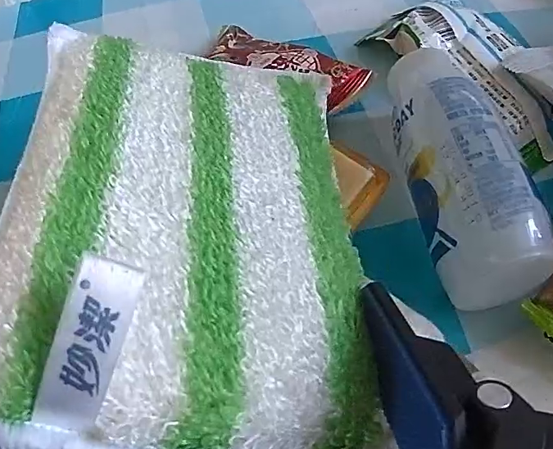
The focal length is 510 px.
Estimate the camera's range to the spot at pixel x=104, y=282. Roughly 3.2 inches from the viewpoint.
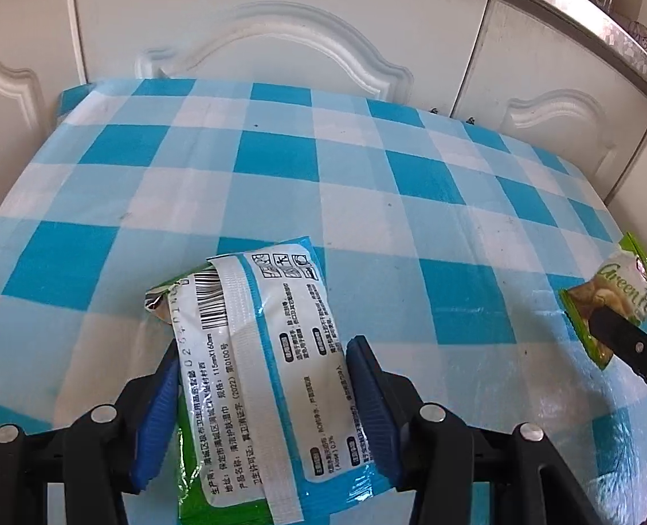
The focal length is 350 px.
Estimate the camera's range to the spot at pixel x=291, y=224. Roughly 7.7 inches from the viewpoint.
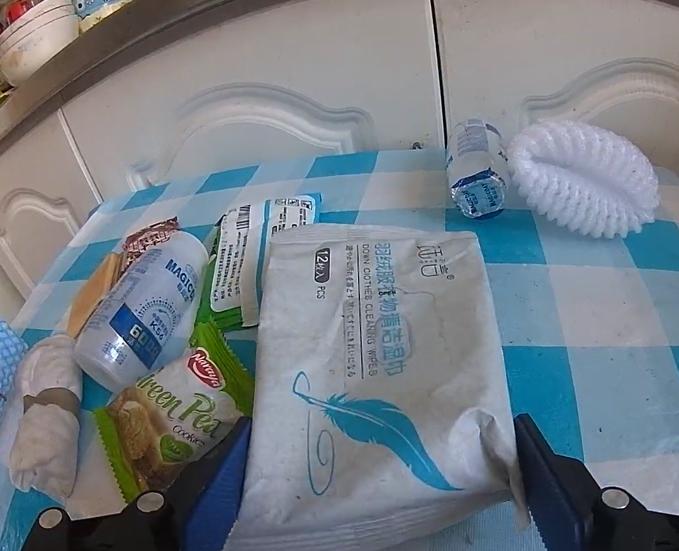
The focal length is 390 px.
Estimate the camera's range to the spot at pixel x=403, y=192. Roughly 10.5 inches from the viewpoint.
